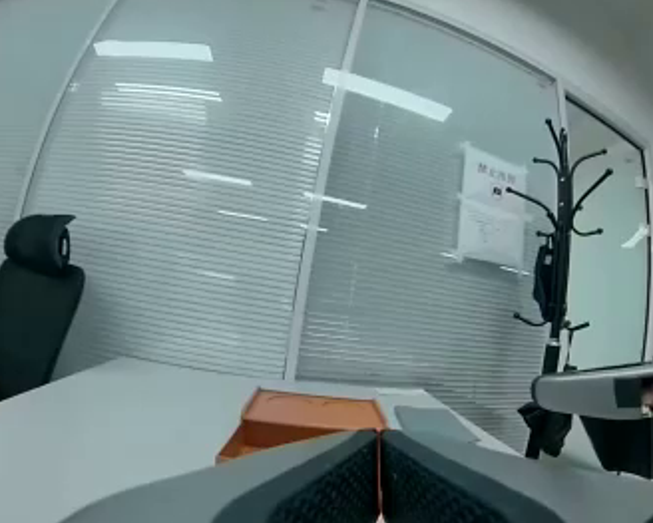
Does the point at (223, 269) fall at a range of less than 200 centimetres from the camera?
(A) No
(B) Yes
B
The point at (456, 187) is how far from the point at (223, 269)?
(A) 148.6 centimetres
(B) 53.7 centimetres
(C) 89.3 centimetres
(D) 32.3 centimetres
C
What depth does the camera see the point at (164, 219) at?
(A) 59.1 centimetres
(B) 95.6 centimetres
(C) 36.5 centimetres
B
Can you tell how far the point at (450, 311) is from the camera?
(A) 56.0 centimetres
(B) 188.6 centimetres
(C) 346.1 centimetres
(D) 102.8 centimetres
D
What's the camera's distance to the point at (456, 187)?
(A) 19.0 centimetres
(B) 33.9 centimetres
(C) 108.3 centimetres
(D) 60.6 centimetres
C
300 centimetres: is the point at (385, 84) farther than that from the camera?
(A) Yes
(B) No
B
